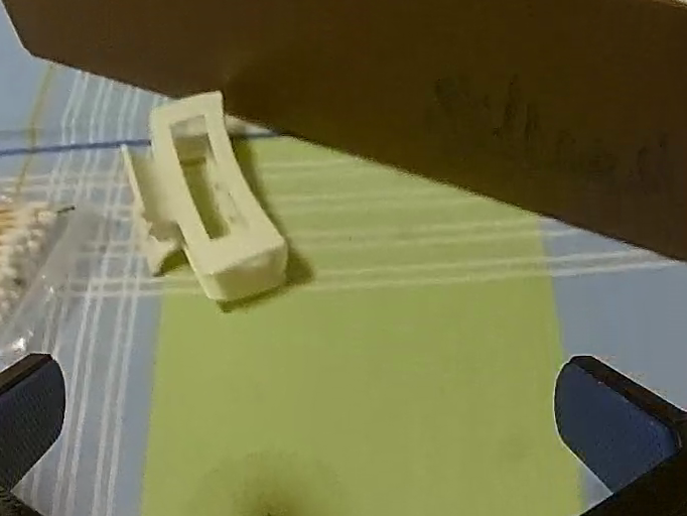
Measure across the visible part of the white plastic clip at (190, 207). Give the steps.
Real size ≈ 4.3 cm
Edge pixels: (141, 229), (246, 183)
Size in pixels = √((246 - 141)² + (229 - 183)²) = 115 px
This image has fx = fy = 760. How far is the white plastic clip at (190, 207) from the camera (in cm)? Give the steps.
Depth = focal length × real size / size in pixels = 760 × 4.3 / 115 = 28.4 cm
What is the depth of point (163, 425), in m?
0.253
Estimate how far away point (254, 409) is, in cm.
25.4
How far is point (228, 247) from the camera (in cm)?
26.3
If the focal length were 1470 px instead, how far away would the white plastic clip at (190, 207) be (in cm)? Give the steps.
Depth = focal length × real size / size in pixels = 1470 × 4.3 / 115 = 55.0 cm
